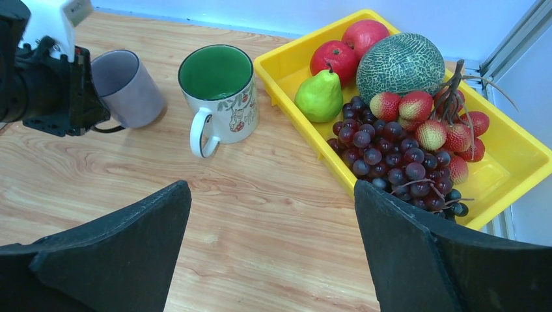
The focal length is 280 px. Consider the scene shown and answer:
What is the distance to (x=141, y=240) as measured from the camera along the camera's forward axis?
0.313 feet

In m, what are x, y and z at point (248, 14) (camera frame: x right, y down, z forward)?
(-0.051, -0.288, 0.572)

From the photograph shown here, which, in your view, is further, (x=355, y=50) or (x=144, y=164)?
(x=355, y=50)

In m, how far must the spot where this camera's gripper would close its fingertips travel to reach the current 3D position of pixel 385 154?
0.232

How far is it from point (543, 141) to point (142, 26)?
732 mm

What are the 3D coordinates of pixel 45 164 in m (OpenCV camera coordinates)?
(-0.360, 0.016, 0.436)

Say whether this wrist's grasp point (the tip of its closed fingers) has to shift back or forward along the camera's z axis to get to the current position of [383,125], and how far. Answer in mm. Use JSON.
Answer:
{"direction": "forward", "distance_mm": 195}

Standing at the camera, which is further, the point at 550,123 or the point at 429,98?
the point at 550,123

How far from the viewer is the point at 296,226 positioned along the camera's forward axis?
1.251 ft

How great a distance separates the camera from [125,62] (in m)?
0.418

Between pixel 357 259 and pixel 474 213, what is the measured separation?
16.4 cm

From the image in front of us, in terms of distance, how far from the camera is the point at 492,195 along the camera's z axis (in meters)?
0.382

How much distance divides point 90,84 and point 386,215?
35.6cm

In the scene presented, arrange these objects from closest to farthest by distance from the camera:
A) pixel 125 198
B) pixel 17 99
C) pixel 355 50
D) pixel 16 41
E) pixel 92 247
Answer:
pixel 92 247, pixel 16 41, pixel 17 99, pixel 125 198, pixel 355 50

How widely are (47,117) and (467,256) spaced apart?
14.89 inches

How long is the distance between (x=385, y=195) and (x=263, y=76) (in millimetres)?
348

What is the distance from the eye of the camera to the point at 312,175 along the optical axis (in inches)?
16.37

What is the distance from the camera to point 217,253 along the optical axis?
1.205 feet

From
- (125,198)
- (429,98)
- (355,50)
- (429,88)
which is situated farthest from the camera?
(355,50)

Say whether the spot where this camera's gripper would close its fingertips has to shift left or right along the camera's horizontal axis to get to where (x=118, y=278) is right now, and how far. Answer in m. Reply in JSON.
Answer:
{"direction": "left", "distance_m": 0.039}

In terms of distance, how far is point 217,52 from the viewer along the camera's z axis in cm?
39.8

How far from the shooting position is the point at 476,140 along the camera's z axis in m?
0.373

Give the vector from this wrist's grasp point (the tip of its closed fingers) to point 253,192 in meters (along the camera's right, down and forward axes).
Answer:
(-0.023, 0.037, 0.257)

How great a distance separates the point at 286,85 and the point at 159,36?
0.296 metres

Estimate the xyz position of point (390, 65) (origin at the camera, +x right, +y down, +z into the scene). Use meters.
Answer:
(0.156, -0.118, 0.369)

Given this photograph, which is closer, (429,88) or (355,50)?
(429,88)

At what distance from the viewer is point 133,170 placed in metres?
0.427
